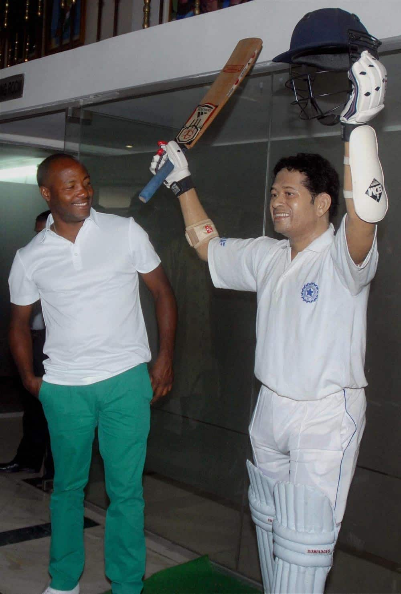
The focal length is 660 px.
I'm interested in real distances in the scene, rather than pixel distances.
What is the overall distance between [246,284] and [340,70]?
725 millimetres

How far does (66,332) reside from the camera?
2.25 meters

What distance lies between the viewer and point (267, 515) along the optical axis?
6.25 ft

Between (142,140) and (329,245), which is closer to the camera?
(329,245)

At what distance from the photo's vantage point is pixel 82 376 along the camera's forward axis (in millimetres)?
2219

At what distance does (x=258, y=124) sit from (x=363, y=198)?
3.49 ft

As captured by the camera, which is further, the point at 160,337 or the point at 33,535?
the point at 33,535

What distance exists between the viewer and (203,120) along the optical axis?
7.66ft

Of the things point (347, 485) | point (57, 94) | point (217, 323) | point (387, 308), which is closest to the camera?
point (347, 485)

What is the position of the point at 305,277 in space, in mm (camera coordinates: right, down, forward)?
(292, -54, 1829)

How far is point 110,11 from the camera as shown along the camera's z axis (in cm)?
375

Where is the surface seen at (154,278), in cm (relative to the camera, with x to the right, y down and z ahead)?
(-16, -7, 236)

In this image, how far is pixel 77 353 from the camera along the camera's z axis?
88.0 inches

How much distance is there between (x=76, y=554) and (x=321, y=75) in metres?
1.92

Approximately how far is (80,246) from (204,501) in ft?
4.14

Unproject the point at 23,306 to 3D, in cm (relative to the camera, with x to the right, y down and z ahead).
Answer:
(-64, 4, 238)

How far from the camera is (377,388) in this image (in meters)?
2.24

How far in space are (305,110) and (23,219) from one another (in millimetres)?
3876

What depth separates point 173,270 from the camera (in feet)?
9.95

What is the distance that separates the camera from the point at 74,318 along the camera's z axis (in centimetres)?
225

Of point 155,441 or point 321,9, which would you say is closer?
point 321,9

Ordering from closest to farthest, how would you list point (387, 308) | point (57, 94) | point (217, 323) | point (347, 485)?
point (347, 485), point (387, 308), point (217, 323), point (57, 94)

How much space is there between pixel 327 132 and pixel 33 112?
2044 mm
